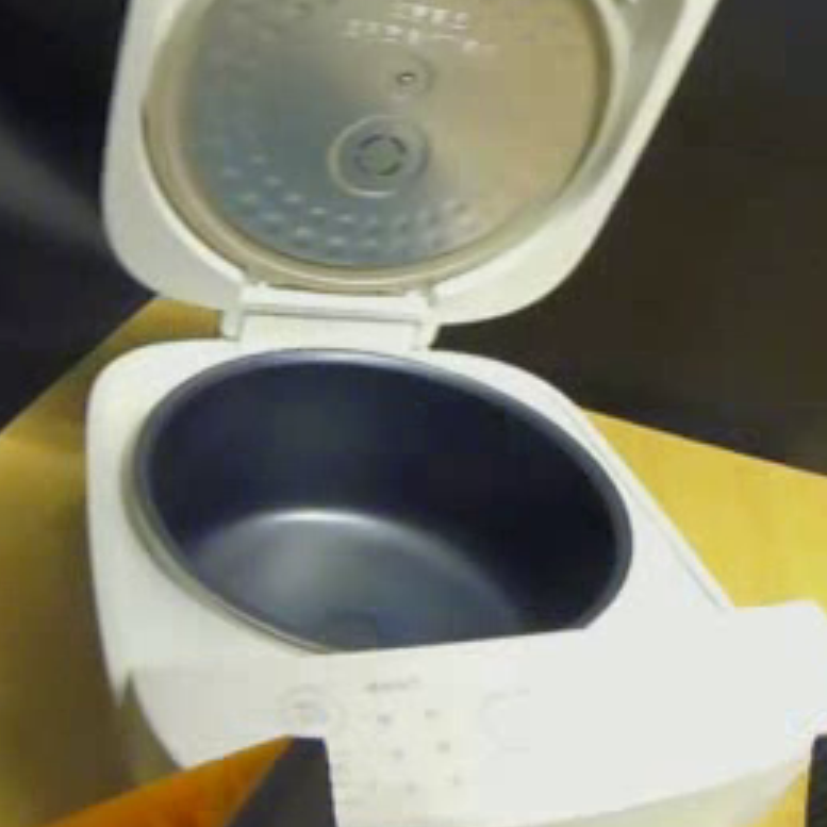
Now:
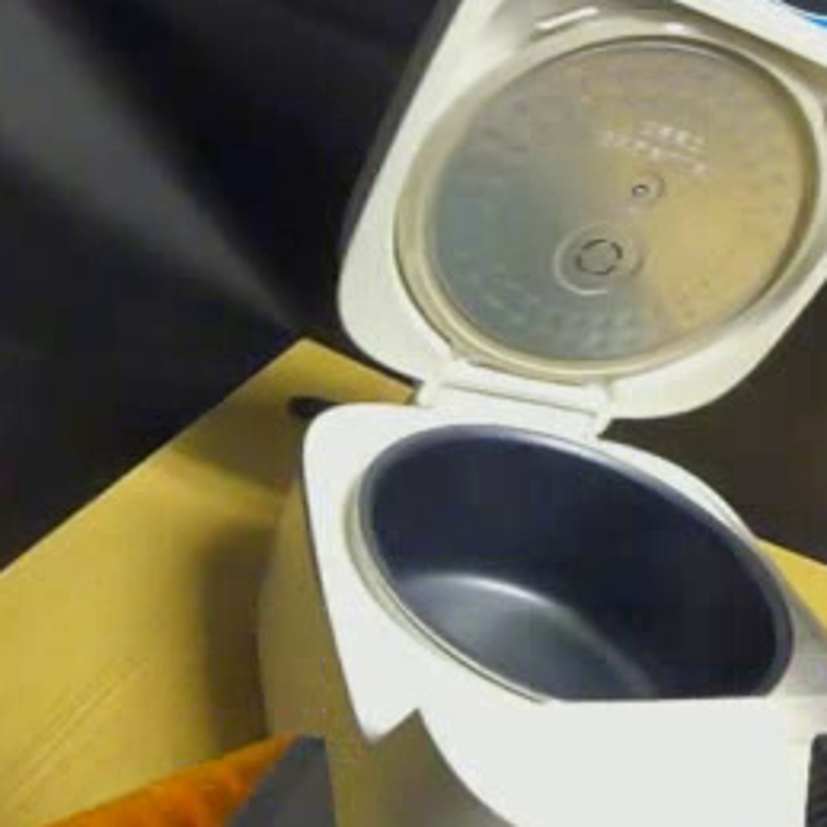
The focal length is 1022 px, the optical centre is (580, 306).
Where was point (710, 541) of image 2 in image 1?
[555, 450]
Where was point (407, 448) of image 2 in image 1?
[197, 386]
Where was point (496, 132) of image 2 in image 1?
[229, 39]
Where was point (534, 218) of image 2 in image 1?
[296, 124]
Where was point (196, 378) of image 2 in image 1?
[62, 335]
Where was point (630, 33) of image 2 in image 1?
out of view
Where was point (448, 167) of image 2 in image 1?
[188, 84]
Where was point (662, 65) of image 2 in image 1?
out of view
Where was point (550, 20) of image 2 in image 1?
out of view
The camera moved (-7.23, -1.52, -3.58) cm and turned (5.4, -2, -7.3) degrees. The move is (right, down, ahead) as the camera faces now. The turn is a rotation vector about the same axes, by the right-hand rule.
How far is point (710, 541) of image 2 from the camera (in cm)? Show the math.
Match in image 1: (555, 450)
Lens distortion: too large to triangulate
Depth by eye ≈ 48.8 cm
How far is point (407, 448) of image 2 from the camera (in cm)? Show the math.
Match in image 1: (197, 386)
Lens distortion: too large to triangulate
Depth by eye ≈ 44.0 cm
